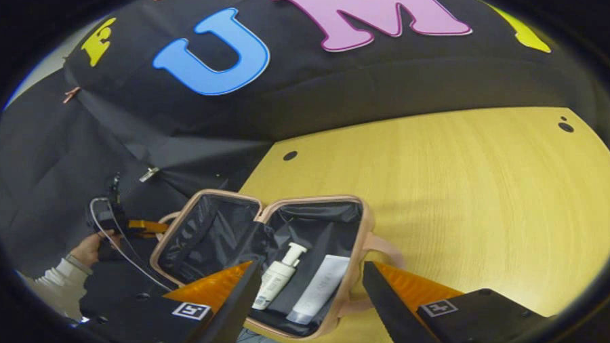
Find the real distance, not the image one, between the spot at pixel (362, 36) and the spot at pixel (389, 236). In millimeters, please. ~450 millimeters.
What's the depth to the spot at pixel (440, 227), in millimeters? ~287 millimeters.
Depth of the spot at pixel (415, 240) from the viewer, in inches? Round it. ~12 inches.
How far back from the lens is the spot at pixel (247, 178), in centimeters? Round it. ~78 centimeters.
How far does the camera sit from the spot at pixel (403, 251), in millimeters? ~290 millimeters.
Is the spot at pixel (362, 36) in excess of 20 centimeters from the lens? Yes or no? Yes.
